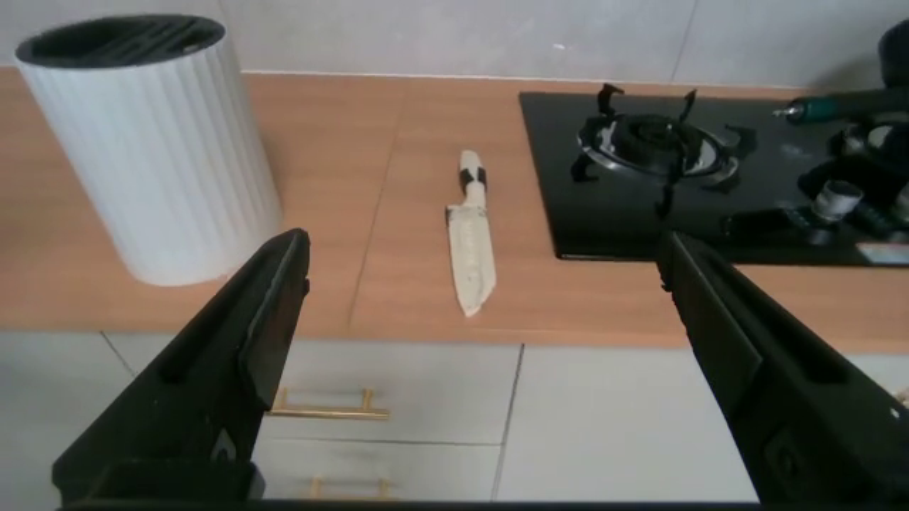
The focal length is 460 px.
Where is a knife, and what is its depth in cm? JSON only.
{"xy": [472, 256], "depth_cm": 46.8}
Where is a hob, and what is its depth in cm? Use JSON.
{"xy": [682, 171], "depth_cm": 61.4}
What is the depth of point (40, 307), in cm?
41.7
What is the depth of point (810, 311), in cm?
45.2
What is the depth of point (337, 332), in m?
0.41
